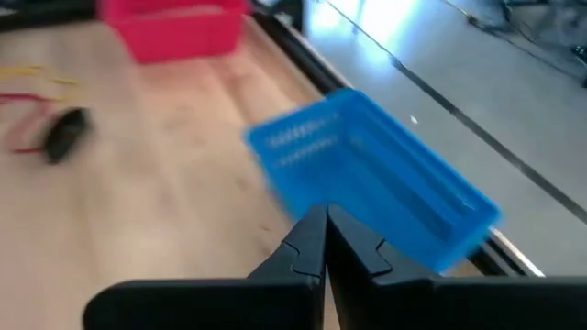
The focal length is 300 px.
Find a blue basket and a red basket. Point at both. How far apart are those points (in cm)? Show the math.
Blue basket: pixel (341, 156), depth ≈ 28.4 cm
Red basket: pixel (170, 28), depth ≈ 32.7 cm
Offset across the image ≈ 23.2 cm
Depth offset = 32.7 - 28.4 = 4.3 cm
Straight-line distance = √(offset across the image² + depth offset²) = √(23.2² + 4.3²) = 23.6 cm
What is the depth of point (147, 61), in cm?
34.9
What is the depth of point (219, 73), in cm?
35.2
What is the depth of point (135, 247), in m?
0.216
